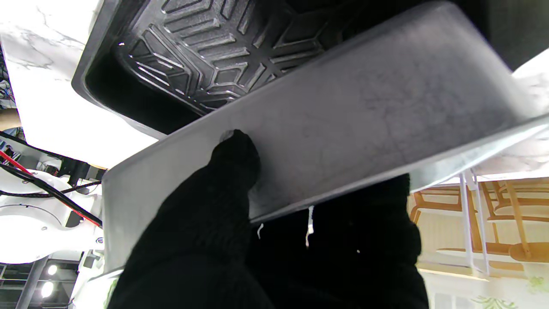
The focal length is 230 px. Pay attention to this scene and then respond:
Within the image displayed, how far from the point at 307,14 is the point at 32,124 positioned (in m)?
0.713

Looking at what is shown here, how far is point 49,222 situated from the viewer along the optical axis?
290 mm

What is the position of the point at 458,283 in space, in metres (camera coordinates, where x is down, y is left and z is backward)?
(0.302, -0.477, -0.584)

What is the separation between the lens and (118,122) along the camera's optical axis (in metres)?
0.466

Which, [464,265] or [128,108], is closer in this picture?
[128,108]

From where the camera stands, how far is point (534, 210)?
580 millimetres

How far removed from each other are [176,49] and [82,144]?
1.944 feet

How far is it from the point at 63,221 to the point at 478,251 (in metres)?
0.897

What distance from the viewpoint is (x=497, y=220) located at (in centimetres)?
61.7

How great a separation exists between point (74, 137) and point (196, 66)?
20.87 inches

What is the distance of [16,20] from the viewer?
252 mm

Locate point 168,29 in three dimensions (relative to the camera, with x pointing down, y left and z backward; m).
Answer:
(-0.133, 0.099, -0.230)

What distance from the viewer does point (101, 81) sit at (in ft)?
0.890

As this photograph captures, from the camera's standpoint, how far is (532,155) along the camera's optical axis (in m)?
0.337

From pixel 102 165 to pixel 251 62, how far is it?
2.826ft

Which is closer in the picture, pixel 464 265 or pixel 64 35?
pixel 64 35

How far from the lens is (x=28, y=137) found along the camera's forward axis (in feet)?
2.244

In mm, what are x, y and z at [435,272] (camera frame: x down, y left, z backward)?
(299, -459, -640)

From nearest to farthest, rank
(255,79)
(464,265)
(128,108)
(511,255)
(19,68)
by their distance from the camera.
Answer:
(255,79) → (128,108) → (19,68) → (511,255) → (464,265)

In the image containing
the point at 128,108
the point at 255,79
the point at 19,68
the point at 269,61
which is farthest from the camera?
the point at 19,68

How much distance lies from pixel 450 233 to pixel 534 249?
0.167 metres

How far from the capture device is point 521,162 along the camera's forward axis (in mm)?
360

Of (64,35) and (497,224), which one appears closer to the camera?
(64,35)
